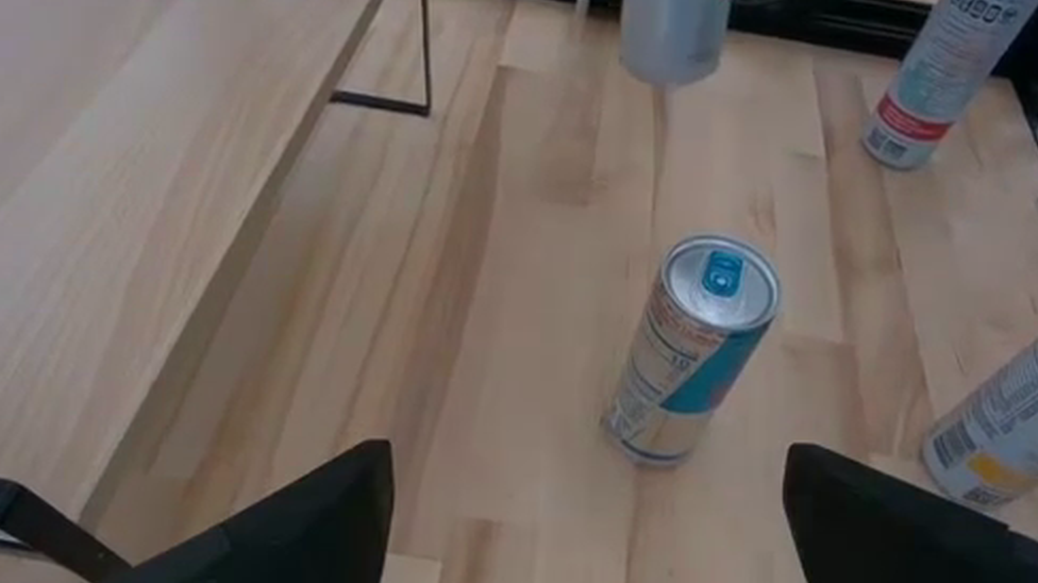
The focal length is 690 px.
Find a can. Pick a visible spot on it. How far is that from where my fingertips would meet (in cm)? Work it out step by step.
Where the fingertips would meet: pixel (608, 482), depth ≈ 11.0 cm
Can: pixel (717, 288), depth ≈ 29.0 cm
Ahead = object depth - fingertip depth = 29.0 - 11.0 = 18.0 cm
Right of the fingertips ≈ 6.3 cm
Down from the fingertips ≈ -5.0 cm
Total distance = √(ahead² + right² + down²) = √(18.0² + 6.3² + (-5.0)²) = 19.7 cm
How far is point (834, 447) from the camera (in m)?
0.41
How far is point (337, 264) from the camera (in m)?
0.45
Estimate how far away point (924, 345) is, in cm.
45.8
